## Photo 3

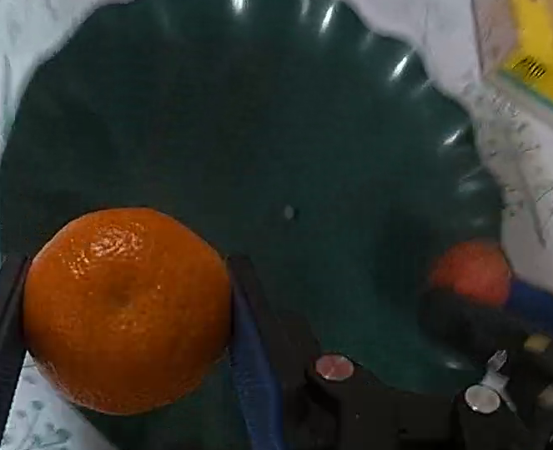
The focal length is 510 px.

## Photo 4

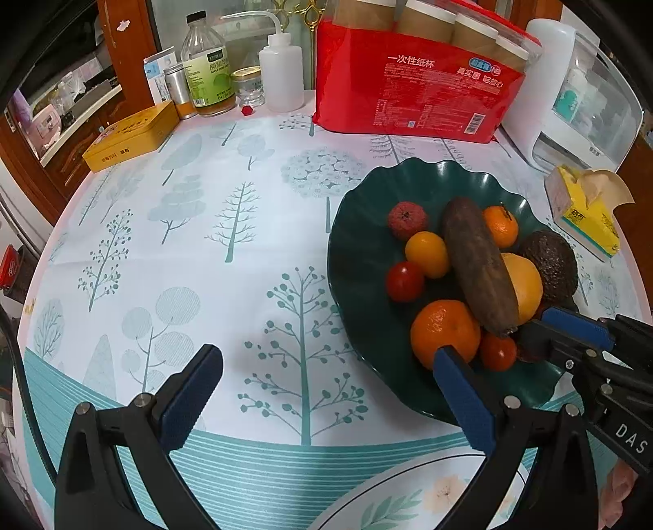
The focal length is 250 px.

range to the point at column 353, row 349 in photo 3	22.0 cm.
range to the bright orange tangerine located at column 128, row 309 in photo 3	9.4 cm.
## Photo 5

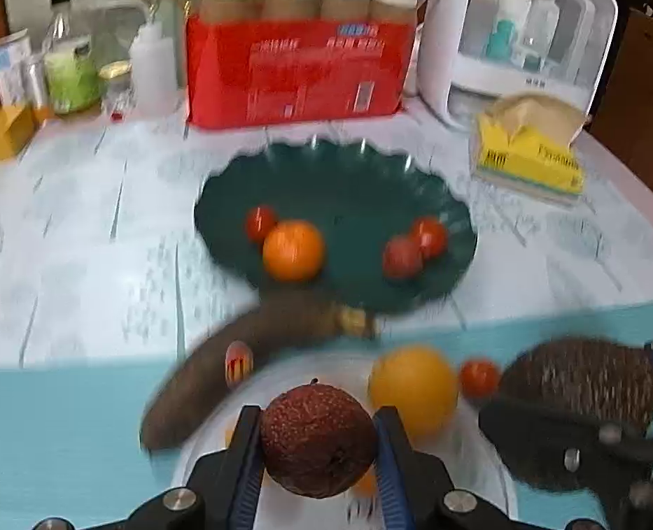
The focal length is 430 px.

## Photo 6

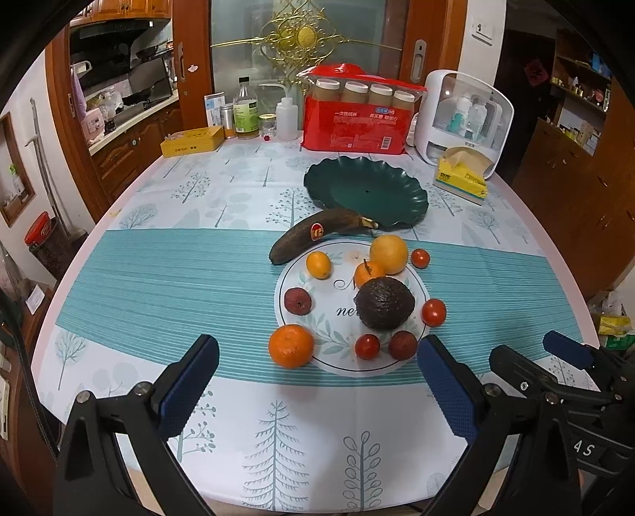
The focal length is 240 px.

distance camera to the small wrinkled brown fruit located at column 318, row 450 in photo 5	9.6 cm.
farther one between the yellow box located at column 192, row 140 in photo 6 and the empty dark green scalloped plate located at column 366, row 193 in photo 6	The yellow box.
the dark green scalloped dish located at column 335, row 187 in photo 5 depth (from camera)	42.0 cm.
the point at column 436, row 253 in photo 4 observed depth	16.0 cm.
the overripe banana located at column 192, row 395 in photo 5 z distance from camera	22.3 cm.
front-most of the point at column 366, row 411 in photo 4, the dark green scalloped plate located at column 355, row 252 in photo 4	The point at column 366, row 411 in photo 4.
